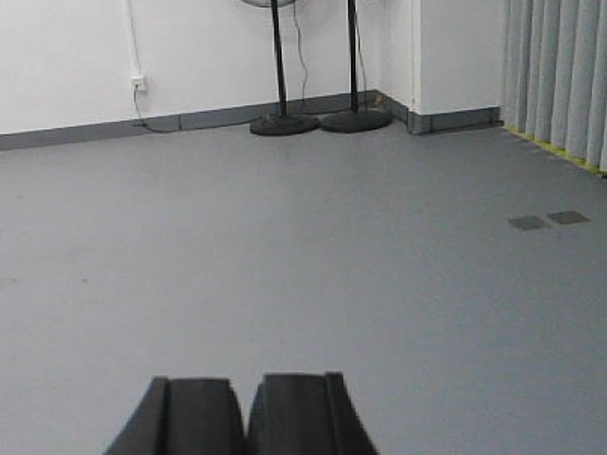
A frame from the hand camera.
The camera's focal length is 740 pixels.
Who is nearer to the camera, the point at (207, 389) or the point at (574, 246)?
point at (207, 389)
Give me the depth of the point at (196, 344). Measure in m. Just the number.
1.96
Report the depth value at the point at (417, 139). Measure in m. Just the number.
3.68
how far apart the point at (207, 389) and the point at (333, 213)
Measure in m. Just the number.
2.70
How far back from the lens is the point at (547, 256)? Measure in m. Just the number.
2.33
